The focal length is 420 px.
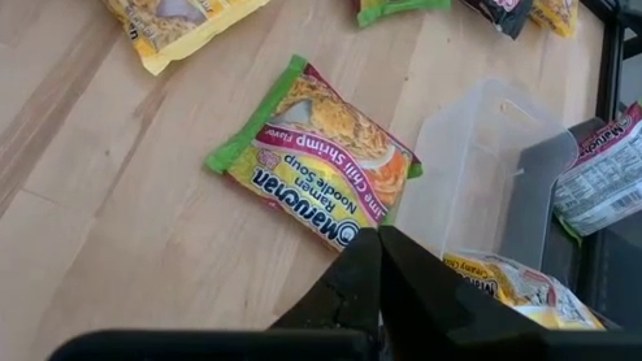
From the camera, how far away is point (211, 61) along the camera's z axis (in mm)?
331

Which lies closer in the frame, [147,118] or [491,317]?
[491,317]

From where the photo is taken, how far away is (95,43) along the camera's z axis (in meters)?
0.30

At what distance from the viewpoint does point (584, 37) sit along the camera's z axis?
58.7cm

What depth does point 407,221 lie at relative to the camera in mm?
382

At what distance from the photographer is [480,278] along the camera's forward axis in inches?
11.23

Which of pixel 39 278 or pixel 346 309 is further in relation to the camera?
pixel 39 278

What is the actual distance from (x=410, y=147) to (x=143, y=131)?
23.8 centimetres

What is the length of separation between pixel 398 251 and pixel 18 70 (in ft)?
0.96

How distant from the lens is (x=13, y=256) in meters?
0.26

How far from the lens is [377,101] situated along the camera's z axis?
399 mm

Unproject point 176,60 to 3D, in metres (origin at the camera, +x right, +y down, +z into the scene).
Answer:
(-0.109, -0.091, 0.319)

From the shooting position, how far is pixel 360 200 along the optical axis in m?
0.33

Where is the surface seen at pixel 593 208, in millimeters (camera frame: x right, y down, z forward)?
(299, 31, 451)

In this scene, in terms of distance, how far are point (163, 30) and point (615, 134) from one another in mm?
423

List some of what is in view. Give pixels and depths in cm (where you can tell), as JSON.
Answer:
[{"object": "clear tub", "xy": [486, 169]}, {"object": "green-edged packet", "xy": [313, 157], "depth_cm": 32.1}]

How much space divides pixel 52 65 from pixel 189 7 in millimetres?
99
